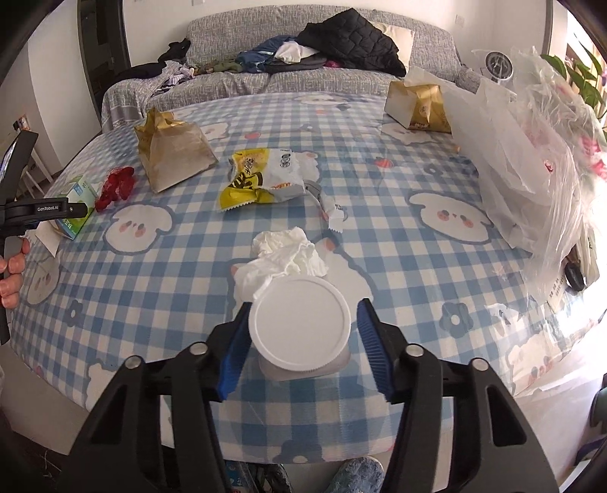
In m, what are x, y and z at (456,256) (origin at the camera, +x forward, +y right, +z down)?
(0.181, 0.132, 0.009)

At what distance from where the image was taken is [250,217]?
0.203 m

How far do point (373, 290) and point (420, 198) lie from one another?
128 mm

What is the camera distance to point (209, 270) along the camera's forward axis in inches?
6.66

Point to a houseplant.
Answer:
[584,80]

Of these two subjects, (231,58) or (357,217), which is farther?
(231,58)

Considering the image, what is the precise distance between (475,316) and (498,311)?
0.030 m

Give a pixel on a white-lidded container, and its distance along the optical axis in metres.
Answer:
[300, 322], 0.078 metres

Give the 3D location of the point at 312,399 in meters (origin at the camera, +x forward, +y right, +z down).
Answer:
(0.117, 0.002, 0.090)

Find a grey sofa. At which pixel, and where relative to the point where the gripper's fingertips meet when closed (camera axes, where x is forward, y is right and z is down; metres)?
[326,72], offset (0.697, 0.075, -0.811)

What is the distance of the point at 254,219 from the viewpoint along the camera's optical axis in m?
0.202

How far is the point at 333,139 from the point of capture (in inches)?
11.75

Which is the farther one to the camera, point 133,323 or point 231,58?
point 231,58

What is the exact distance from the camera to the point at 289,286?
85 millimetres

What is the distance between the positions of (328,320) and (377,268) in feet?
0.347

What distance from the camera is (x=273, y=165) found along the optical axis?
0.744 feet

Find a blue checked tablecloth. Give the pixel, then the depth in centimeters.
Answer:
(379,212), 21.0 centimeters

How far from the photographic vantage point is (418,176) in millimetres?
252

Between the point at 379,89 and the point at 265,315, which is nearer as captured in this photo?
the point at 265,315

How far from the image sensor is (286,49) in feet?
2.843

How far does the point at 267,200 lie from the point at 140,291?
13.9cm
